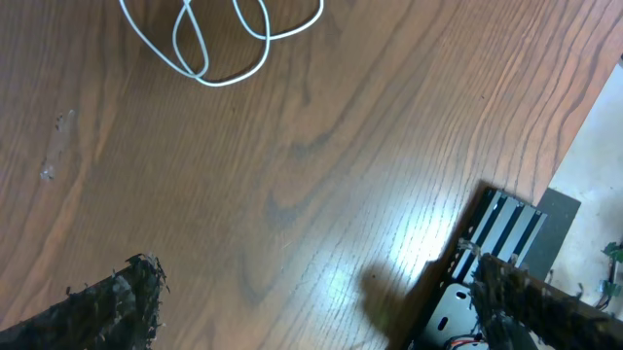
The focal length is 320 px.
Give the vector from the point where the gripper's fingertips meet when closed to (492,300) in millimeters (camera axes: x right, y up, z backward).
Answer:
(50, 0, 10)

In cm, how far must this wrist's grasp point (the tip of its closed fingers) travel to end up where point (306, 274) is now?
26.5

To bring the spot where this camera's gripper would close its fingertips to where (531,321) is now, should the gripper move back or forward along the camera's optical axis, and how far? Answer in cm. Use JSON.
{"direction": "back", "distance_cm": 2.5}

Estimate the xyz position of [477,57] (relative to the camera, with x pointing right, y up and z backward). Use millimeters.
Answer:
(174, 120, -324)

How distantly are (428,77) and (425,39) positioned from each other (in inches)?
1.51

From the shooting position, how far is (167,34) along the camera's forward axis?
0.320 metres

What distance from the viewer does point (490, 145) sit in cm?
33.4

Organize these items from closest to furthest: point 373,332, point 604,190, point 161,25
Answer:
point 161,25
point 373,332
point 604,190

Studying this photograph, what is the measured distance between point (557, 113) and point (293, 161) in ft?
0.931

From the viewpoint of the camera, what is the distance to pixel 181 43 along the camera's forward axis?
1.053 ft

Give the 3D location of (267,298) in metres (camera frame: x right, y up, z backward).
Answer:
(-0.046, -0.140, -0.352)

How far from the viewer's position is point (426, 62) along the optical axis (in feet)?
1.064

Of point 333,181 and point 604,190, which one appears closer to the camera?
point 333,181

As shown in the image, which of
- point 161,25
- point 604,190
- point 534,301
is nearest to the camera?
point 534,301

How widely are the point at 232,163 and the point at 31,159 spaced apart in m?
0.217

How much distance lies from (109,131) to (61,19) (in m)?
0.121

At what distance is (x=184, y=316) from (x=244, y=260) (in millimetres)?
97

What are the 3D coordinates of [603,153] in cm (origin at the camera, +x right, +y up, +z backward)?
(58.2, 4.1, -61.8)

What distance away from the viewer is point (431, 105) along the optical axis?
12.95 inches

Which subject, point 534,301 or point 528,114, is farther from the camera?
point 528,114

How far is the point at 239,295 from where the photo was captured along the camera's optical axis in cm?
35.1

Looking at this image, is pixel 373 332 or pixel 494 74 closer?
pixel 494 74

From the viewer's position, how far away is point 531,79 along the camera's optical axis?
0.327 meters

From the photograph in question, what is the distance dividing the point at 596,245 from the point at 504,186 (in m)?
0.548

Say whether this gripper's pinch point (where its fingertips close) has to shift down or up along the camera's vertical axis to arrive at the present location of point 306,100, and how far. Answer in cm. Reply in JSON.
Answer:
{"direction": "up", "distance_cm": 11.1}

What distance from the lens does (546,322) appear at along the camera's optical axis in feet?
0.215

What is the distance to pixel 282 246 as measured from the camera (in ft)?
1.132
